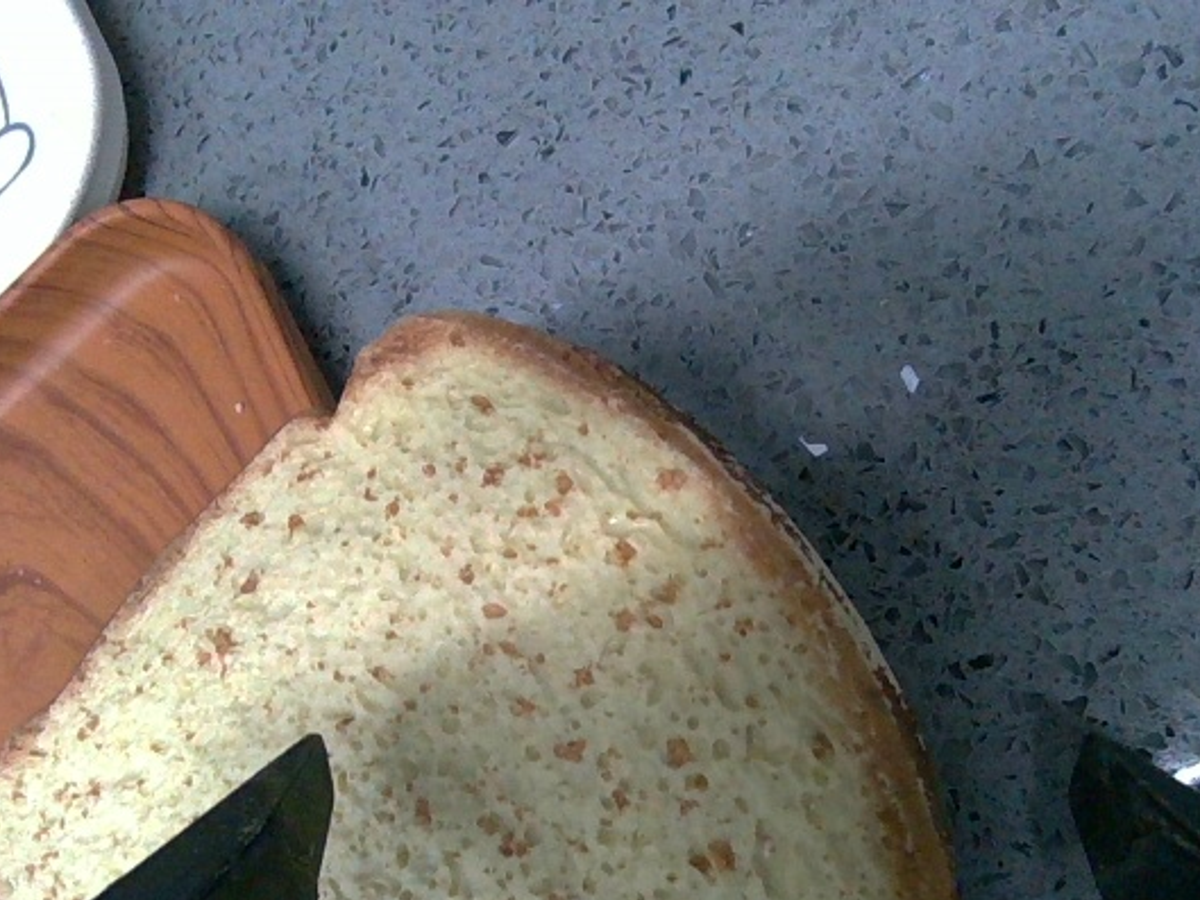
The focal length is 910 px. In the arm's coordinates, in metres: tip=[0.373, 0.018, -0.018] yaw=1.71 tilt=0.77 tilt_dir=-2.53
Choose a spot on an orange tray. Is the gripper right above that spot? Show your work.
Orange tray: pixel (137, 368)
Going straight down, the gripper lands at: (681, 756)
Offset right in the picture ≈ -0.113 m
Offset up in the picture ≈ 0.064 m
Picture right, in the arm's axes = (cos(yaw), sin(yaw)) = (cos(1.71), sin(1.71)) = (-0.139, 0.990)
Picture up, in the arm's axes = (-sin(yaw), cos(yaw)) = (-0.990, -0.139)
Move = offset right × picture right + offset up × picture up = -0.113 × (-0.139, 0.990) + 0.064 × (-0.990, -0.139) = (-0.048, -0.121) m
New position = tip + move = (0.373, 0.018) + (-0.048, -0.121) = (0.325, -0.103) m
Distance to move = √((-0.048)² + (-0.121)²) = 0.130 m
Lined up (within 0.02 m)? 0.130 ≥ 0.02, so no
